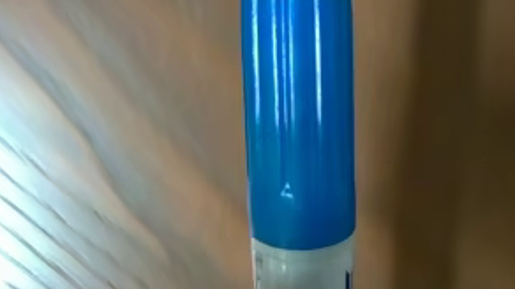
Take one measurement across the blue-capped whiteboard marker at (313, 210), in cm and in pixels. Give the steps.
Actual size ≈ 1.4 cm
Endpoints: (251, 212), (355, 210)
Apparent size = sqrt((355 - 251)^2 + (212 - 210)^2) = 104 px
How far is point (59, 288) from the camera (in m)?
0.154
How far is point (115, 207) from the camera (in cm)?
15.2
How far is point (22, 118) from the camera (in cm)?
14.4
